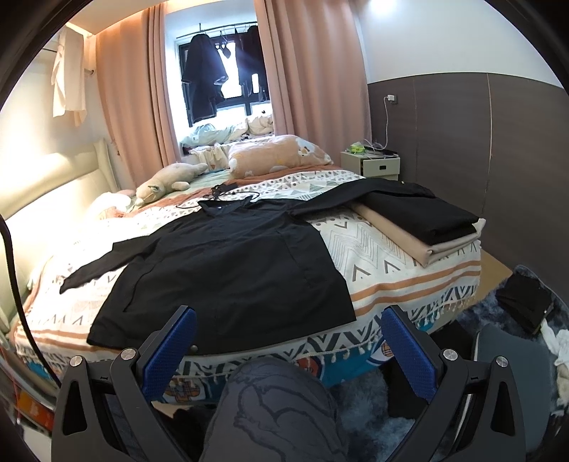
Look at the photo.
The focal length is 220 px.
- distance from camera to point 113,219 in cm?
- 99.1 cm.
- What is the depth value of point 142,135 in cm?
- 139.9 cm.
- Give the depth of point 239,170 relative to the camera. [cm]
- 124.4 cm.
